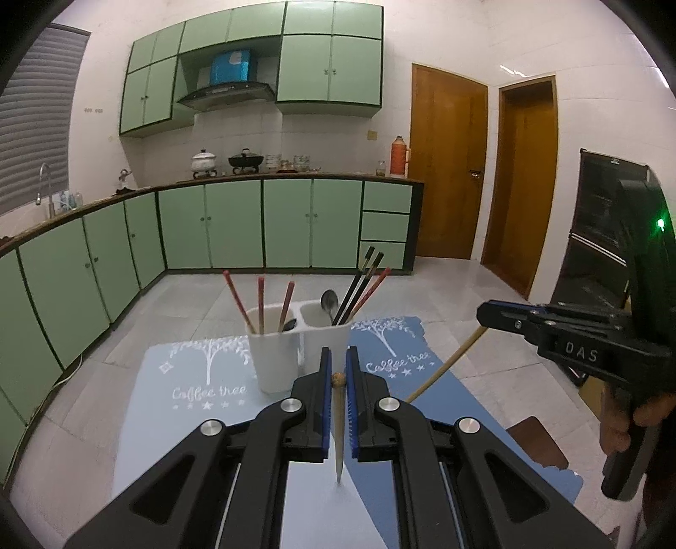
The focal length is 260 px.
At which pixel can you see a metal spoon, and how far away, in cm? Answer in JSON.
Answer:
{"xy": [328, 302], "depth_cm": 39.9}

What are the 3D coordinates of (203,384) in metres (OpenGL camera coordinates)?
(-0.226, -0.163, -0.372)

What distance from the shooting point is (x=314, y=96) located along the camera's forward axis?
1.510 m

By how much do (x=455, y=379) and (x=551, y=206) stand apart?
2064mm

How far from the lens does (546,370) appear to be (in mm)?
1056

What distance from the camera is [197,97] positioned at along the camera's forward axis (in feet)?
4.547

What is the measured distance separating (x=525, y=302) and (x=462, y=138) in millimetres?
1683

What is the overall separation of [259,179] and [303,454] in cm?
190.2

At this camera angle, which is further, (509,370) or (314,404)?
(509,370)

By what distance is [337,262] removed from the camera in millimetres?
2025

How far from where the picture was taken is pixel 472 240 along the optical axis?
102.02 inches

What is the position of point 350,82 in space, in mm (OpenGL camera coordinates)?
(88, 1510, -1471)

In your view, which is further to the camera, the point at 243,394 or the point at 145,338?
the point at 145,338

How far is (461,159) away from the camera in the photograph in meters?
2.181

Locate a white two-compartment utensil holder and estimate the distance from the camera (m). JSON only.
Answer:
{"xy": [296, 342], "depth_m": 0.347}

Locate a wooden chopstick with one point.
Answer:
[339,431]

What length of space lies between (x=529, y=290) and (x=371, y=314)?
1508 mm

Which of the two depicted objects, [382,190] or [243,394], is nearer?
[243,394]

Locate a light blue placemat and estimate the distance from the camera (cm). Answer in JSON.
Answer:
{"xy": [190, 389], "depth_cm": 35.7}

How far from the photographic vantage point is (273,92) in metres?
1.609

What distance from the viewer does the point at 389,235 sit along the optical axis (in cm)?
194.2
